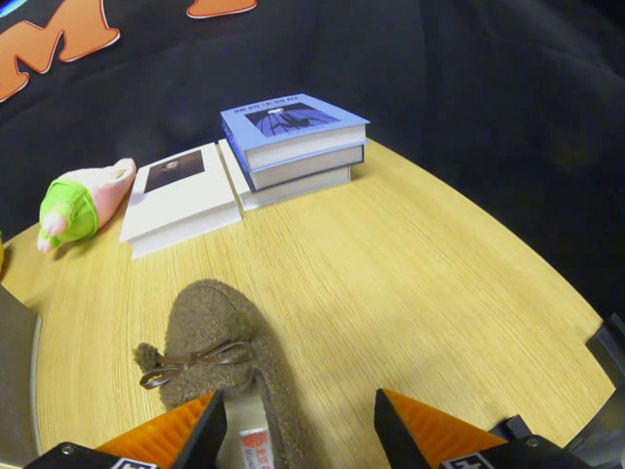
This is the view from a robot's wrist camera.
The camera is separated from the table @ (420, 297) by 26.3 cm.
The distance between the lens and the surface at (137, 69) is 51.5 cm.
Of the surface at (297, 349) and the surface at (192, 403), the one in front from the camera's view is the surface at (192, 403).
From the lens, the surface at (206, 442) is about 9.2 cm away.
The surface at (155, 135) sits 64.2 cm from the camera.
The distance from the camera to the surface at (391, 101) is 76.6 cm.
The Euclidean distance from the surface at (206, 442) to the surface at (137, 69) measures 78.2 cm.
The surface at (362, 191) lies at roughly 41.0 cm from the camera.
